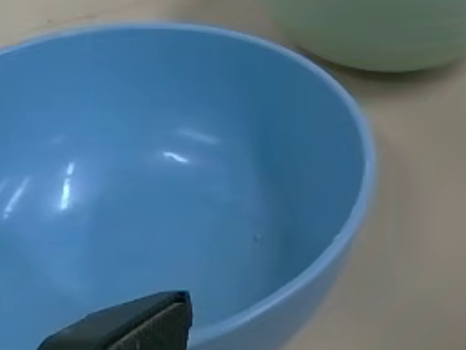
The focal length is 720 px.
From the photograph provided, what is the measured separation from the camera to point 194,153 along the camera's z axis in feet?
0.835

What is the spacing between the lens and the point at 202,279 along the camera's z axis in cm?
22.2

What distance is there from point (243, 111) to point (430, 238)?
77 mm

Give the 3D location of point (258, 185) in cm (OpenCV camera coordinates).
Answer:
(0.9, 0.4, 24.3)

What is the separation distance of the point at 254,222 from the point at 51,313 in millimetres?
67

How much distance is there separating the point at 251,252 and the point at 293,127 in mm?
43

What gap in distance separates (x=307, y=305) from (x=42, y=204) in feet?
0.340

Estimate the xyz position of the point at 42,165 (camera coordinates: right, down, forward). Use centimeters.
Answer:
(-6.0, -0.2, 24.8)

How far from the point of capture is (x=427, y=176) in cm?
24.4

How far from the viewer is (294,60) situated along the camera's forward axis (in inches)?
9.19

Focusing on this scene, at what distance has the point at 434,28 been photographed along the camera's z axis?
26.9cm

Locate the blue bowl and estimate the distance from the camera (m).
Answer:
[95, 185], 0.250 m

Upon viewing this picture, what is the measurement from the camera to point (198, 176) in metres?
0.250

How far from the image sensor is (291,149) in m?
0.237

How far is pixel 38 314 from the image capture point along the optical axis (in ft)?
0.703
